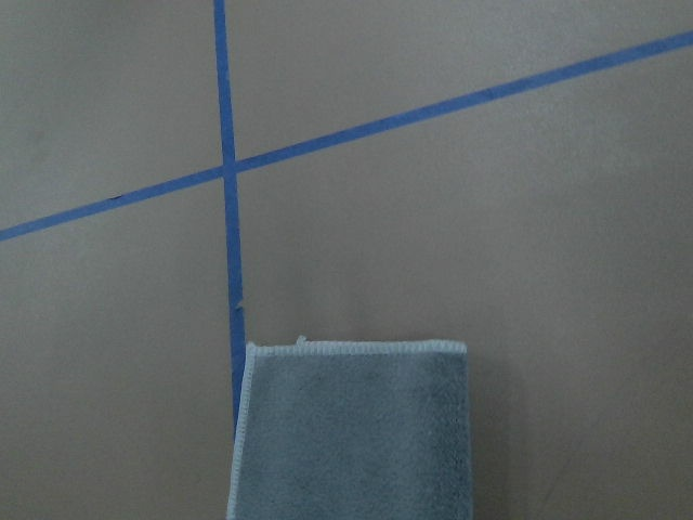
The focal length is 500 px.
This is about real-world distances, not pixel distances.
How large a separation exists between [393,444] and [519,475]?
6.3 cm

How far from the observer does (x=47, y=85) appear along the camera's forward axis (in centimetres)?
45.4

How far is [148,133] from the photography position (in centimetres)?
39.6

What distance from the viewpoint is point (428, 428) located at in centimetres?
26.1

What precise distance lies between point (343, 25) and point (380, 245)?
0.600 ft

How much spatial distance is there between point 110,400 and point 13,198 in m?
0.212

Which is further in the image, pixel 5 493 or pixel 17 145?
pixel 17 145

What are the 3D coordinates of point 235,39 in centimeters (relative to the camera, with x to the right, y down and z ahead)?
(-9.0, -17.7, 40.4)

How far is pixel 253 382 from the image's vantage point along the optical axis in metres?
0.296

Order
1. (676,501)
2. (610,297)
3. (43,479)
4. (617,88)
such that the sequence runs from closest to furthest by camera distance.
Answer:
(676,501) → (610,297) → (617,88) → (43,479)

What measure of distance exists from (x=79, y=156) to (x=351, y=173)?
238 millimetres

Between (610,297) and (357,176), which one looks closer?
(610,297)

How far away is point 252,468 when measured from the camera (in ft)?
0.917

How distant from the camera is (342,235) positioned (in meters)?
0.317

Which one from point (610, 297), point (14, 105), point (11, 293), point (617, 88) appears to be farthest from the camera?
point (14, 105)

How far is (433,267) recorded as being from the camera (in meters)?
0.294

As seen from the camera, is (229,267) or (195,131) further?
(195,131)

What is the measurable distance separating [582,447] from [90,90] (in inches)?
17.94

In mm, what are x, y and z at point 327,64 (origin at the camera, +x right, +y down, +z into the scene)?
(-14, -143, 368)

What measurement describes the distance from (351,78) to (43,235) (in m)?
0.268

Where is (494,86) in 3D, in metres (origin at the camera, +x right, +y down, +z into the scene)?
(0.095, -0.111, 0.323)

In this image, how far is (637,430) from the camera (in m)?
0.239

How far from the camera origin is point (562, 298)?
0.881 ft
